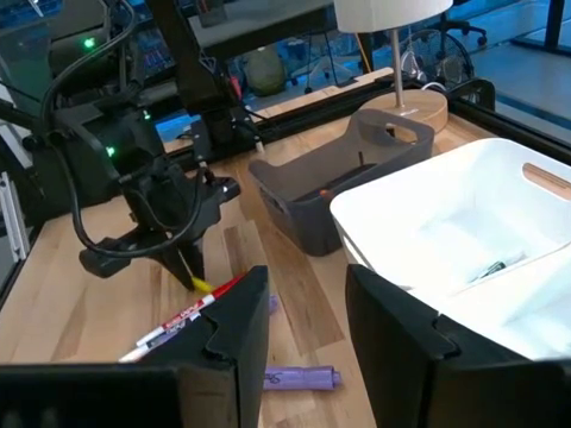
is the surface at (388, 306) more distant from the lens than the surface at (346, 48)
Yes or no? no
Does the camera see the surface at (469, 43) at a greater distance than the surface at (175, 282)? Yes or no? yes
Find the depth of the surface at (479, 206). 420 millimeters
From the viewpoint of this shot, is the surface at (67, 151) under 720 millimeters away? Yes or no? yes
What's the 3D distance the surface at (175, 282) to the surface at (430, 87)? 533 millimeters
